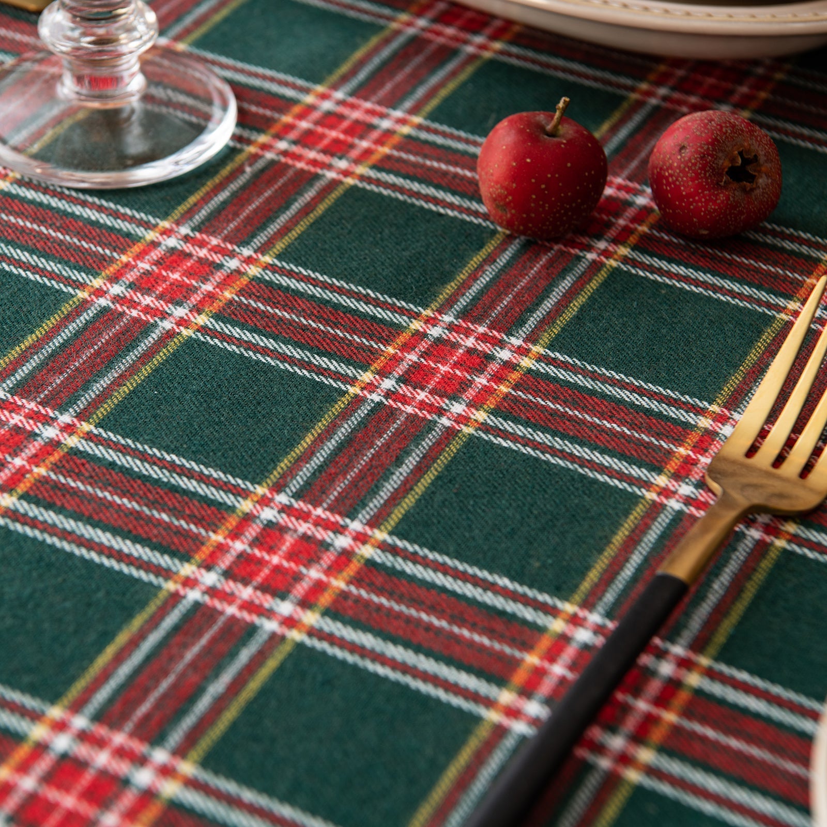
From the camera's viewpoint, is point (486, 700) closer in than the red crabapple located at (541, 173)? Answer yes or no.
Yes
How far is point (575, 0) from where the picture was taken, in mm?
332 millimetres
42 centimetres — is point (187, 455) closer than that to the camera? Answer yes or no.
Yes
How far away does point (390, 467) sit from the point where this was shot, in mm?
269 millimetres
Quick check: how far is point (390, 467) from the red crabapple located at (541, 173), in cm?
6.8 centimetres
